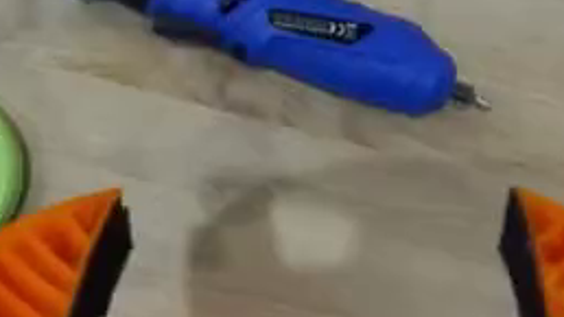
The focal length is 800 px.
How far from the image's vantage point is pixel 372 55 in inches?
14.10

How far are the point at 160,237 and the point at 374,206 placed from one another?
113mm

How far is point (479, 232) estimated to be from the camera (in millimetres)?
422

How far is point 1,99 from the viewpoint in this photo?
1.377 feet

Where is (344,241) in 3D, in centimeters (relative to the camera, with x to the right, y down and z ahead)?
(3.3, 4.4, 41.9)

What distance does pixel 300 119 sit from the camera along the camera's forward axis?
424 mm

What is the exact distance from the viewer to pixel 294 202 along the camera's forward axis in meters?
0.420

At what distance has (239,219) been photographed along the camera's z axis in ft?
1.374

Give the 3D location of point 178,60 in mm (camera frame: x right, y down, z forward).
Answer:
(-55, -52, 424)

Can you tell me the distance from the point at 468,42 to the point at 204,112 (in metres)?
0.147

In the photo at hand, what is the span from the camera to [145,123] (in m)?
0.421

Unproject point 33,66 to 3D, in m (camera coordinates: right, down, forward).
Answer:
(-0.130, -0.048, 0.422)

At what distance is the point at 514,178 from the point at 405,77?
0.106 metres

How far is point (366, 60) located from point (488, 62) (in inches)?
3.99

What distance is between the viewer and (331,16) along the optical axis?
0.361m

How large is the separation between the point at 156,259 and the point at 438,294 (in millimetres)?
149

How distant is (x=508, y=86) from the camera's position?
0.428 meters

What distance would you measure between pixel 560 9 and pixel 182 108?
0.211 meters
